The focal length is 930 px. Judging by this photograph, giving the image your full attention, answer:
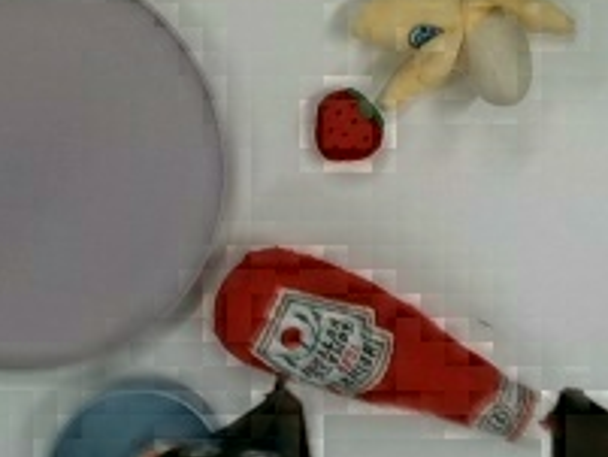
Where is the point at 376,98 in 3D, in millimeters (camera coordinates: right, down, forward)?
(45, -80, 584)

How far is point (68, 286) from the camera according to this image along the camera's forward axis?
1.787 ft

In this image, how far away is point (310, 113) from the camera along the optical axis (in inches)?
22.88

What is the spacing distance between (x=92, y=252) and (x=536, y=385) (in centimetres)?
28.3

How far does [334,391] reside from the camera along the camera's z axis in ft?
1.757

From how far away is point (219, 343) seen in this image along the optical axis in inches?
22.38

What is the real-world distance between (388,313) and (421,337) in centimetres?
2.4

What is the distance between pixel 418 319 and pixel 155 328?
0.158 m

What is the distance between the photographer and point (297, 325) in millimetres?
530

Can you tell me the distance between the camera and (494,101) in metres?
0.579

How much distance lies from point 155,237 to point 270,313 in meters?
0.083

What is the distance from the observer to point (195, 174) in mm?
555

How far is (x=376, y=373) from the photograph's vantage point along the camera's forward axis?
1.740 feet

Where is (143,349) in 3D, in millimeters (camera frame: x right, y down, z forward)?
(-98, 74, 563)

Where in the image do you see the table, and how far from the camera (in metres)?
(533, 210), 0.591 metres
